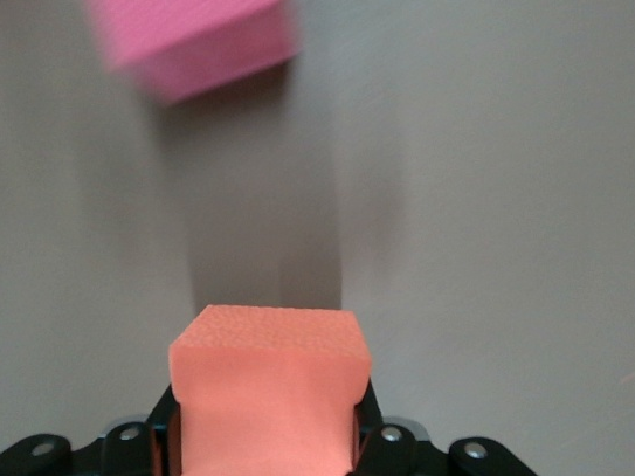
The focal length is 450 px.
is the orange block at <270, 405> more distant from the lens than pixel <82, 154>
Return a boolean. false
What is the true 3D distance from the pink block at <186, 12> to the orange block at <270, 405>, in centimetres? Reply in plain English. The distance is about 12.2cm.
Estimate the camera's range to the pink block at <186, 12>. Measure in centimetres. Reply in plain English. Approximately 14.1cm.
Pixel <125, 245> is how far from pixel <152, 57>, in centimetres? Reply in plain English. Just about 9.3cm.
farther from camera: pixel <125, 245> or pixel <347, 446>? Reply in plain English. I think pixel <125, 245>.
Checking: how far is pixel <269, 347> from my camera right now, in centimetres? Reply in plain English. Its depth is about 12.5cm.
